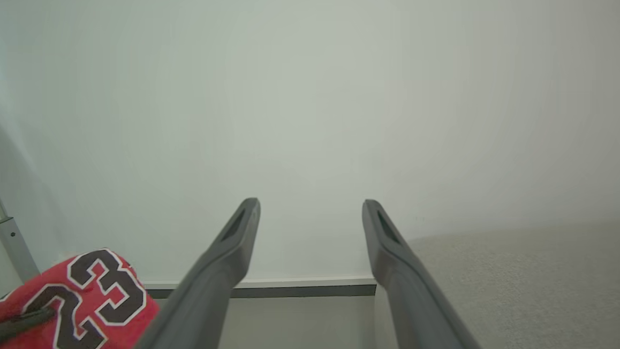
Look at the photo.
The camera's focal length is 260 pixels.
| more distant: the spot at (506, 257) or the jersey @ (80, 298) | The spot at (506, 257) |
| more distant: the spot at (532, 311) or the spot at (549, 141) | The spot at (549, 141) |
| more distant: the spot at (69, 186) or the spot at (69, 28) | The spot at (69, 186) |
